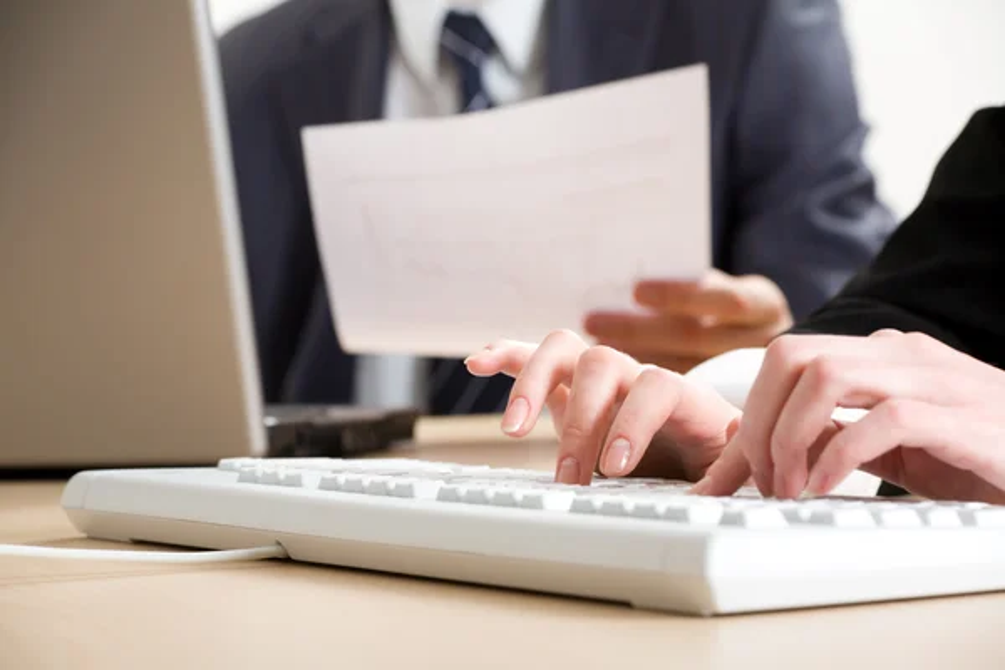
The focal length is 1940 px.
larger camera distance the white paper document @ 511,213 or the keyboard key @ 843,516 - The white paper document
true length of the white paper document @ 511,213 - 10 inches
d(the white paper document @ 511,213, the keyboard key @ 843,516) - 23 inches
